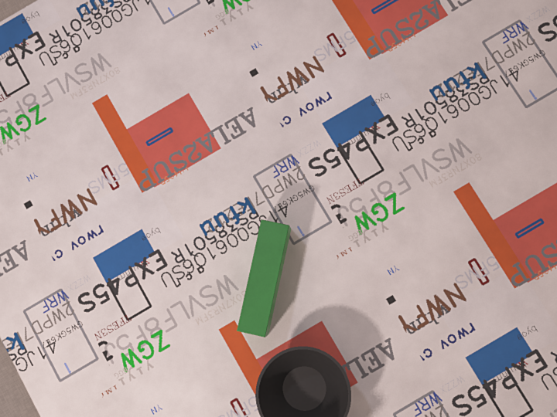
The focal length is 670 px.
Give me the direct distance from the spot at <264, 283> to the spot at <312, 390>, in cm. 14.5 centimetres
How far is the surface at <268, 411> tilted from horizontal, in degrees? 65°
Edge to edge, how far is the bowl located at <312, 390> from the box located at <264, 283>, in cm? 2.3 centimetres
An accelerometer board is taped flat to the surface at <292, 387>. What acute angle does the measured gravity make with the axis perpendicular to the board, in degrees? 0°
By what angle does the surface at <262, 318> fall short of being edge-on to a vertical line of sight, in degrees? 90°
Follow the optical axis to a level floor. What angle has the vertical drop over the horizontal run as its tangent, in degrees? 82°
